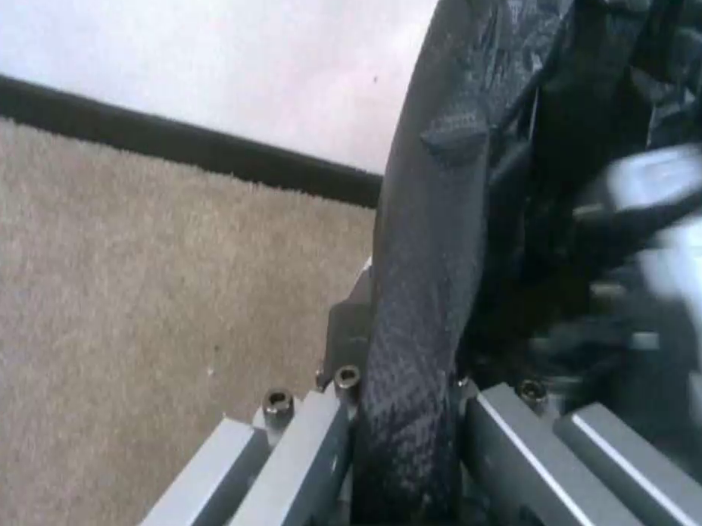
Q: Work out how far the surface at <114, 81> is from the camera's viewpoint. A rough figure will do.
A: 45 centimeters
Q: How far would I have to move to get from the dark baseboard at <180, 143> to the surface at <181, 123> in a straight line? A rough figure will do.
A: 2 centimeters
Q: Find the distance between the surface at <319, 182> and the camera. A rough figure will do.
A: 56 centimeters
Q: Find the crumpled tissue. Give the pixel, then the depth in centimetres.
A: no crumpled tissue in view
